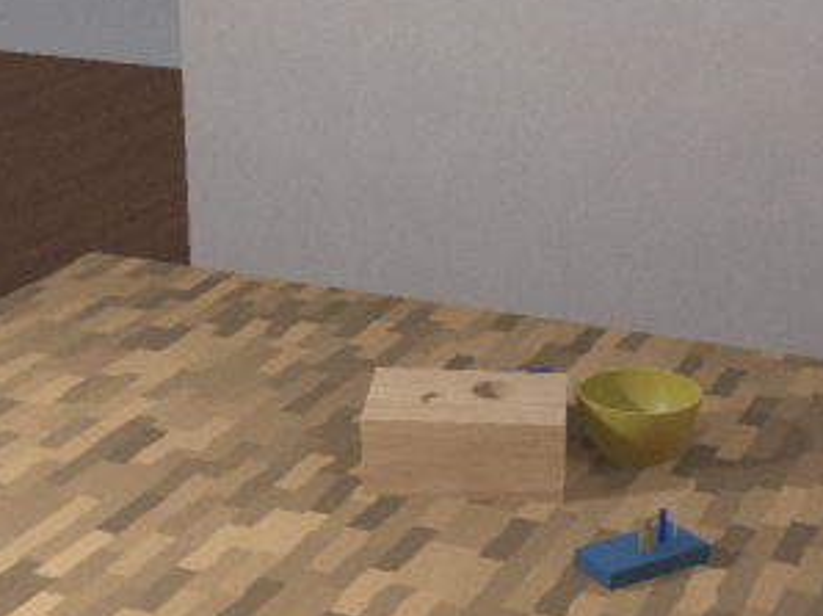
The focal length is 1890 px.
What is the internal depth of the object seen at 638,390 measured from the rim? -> 4.6 centimetres
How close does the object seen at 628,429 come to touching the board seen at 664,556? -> 9.5 centimetres
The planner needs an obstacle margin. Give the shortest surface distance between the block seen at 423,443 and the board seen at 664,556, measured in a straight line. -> 7.8 centimetres
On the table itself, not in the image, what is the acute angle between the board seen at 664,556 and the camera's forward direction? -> 60 deg
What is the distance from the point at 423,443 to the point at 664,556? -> 18.7 centimetres
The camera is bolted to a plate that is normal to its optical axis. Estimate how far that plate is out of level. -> 70 deg
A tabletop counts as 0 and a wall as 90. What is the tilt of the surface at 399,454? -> 90 deg
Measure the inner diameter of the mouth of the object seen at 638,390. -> 8.2 centimetres
